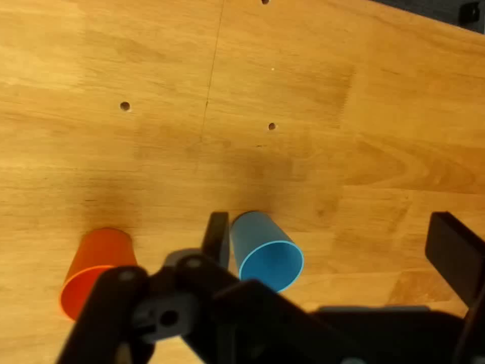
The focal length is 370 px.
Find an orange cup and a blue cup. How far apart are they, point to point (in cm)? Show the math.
Orange cup: at (104, 252), depth ≈ 37.9 cm
Blue cup: at (269, 256), depth ≈ 46.4 cm
Gap in the image plane ≈ 17.0 cm
Depth gap = 46.4 − 37.9 = 8.5 cm
Straight-line distance = √(gap in the image plane² + depth gap²) = √(17.0² + 8.5²) = 19.0 cm
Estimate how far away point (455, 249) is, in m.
0.139
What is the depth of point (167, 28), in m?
0.354
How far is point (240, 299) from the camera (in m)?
0.089
